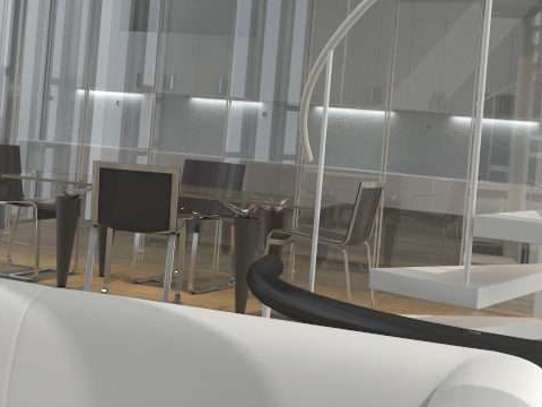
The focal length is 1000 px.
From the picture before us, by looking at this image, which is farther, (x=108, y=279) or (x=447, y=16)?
(x=447, y=16)

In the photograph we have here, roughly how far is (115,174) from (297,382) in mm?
3942

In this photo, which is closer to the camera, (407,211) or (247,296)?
(247,296)

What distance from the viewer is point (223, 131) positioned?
830 centimetres

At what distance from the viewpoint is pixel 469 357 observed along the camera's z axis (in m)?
2.35

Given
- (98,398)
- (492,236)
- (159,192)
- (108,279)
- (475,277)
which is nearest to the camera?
(98,398)

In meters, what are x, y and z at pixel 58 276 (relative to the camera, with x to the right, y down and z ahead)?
(-1.47, 0.50, 6.89)

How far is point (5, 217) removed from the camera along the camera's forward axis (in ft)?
29.2

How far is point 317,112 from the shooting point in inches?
315

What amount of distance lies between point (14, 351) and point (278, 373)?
705 mm

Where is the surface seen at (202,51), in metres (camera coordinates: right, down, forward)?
(-0.57, -1.27, 8.31)

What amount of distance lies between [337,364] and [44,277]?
5.21 meters

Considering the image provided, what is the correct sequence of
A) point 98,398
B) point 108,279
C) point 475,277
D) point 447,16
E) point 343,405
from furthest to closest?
point 447,16, point 108,279, point 475,277, point 98,398, point 343,405

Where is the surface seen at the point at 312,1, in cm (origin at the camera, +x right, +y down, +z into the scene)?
(33, -162, 797)

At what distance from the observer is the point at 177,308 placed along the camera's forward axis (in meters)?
2.59

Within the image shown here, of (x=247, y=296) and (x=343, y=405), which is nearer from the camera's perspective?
(x=343, y=405)

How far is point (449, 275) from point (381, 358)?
2.53ft

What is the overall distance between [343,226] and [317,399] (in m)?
5.70

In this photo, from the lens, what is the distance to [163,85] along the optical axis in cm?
840

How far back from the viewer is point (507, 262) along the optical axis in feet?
25.1

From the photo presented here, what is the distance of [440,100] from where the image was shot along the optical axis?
7734 mm

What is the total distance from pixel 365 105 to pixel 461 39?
0.90 metres

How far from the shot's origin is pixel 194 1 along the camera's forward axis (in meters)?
8.30
